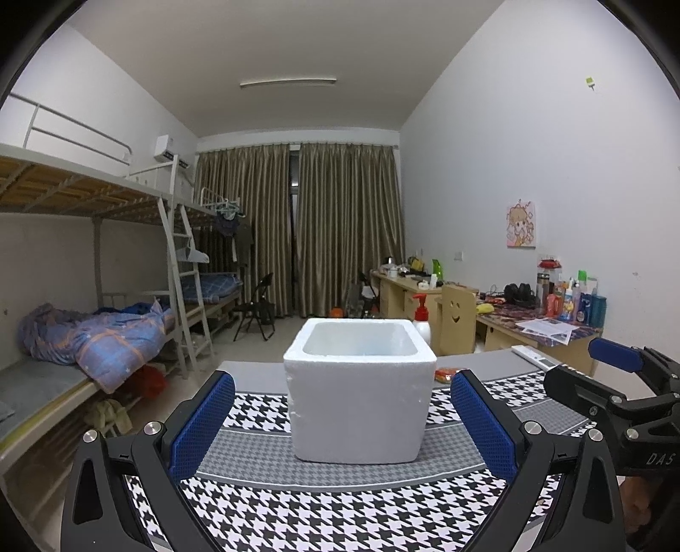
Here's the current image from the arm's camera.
3D distance between the spot at pixel (224, 503) and the spot at pixel (236, 218): 122.5 inches.
the spot at pixel (224, 503) camera distance: 8.3 inches.
the spot at pixel (236, 218) depth value: 112.6 inches.
the spot at pixel (478, 384) depth value: 3.6 inches.
the spot at pixel (494, 411) depth (from camera): 2.9 inches.
